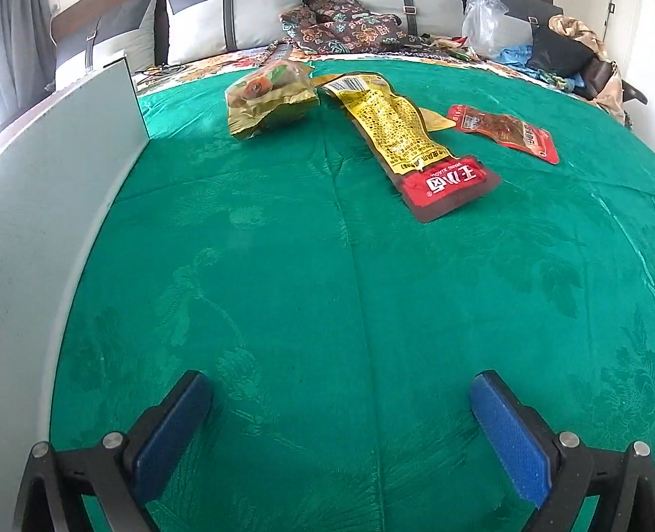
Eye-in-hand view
Question: the depth at the spot at (x=366, y=310)?
Answer: 13.0 centimetres

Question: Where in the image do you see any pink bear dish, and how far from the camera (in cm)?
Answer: not in frame

Question: Out of the olive-gold bag at (x=270, y=101) and the spot at (x=390, y=429), which one is the farther away?
Answer: the olive-gold bag at (x=270, y=101)

Question: Locate the green cloth with one point.
Answer: (x=335, y=292)

Question: Locate a flat red pack and estimate the distance from the camera (cm).
Answer: (x=507, y=132), 24.1 centimetres

